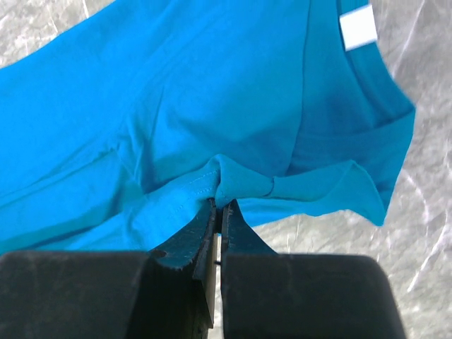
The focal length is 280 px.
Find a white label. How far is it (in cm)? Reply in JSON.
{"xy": [358, 27], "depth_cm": 22.6}
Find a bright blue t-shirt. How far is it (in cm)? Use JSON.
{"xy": [164, 106], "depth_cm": 25.4}
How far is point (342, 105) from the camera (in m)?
0.244
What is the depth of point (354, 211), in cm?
27.4
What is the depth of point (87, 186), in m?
0.281
